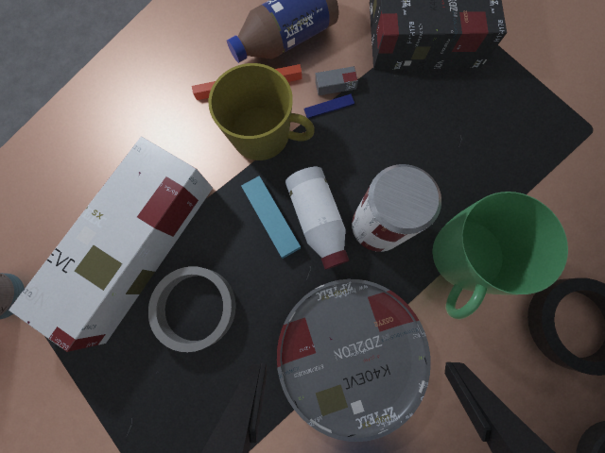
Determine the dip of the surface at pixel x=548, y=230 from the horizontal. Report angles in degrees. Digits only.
89

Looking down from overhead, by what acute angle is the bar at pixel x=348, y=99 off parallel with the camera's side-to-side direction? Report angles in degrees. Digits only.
18

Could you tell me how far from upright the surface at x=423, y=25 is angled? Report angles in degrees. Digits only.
90

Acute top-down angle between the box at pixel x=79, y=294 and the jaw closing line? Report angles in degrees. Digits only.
58

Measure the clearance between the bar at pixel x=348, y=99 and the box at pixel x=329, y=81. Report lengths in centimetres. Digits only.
0.8

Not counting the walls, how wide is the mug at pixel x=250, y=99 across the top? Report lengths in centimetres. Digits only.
8.8

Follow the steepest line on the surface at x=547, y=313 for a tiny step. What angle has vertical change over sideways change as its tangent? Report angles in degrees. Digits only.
1

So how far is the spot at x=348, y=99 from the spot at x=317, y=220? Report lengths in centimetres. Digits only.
18.9

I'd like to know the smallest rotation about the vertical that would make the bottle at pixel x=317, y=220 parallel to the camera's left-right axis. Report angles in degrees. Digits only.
71

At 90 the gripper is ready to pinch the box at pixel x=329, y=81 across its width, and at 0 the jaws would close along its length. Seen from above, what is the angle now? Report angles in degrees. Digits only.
10

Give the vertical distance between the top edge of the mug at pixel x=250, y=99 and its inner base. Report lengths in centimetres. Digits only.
7.2

